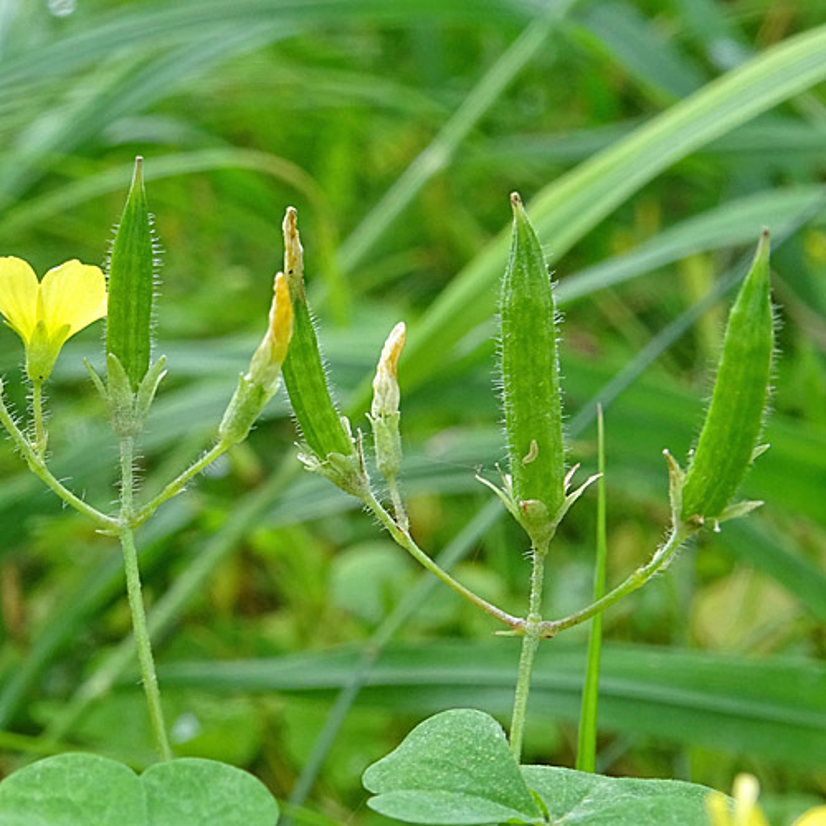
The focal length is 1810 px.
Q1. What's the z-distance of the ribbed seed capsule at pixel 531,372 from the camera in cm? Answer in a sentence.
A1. Seen from the camera, the ribbed seed capsule at pixel 531,372 lies at a depth of 8.2 cm.

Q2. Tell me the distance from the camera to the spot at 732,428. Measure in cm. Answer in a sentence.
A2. The camera is separated from the spot at 732,428 by 7.9 cm.

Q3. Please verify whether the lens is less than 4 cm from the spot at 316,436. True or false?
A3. False

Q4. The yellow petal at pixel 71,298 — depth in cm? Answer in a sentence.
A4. The distance from the camera to the yellow petal at pixel 71,298 is 8.4 cm.

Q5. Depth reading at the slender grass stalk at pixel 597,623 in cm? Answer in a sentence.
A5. The depth at the slender grass stalk at pixel 597,623 is 9.4 cm.

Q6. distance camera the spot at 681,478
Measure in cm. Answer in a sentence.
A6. Looking through the camera, the spot at 681,478 is about 8.0 cm away.

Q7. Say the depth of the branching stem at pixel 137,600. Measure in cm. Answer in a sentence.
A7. The range from the camera to the branching stem at pixel 137,600 is 8.1 cm.

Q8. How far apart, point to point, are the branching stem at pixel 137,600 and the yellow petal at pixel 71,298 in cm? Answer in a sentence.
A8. The distance of the branching stem at pixel 137,600 from the yellow petal at pixel 71,298 is about 1.5 cm.

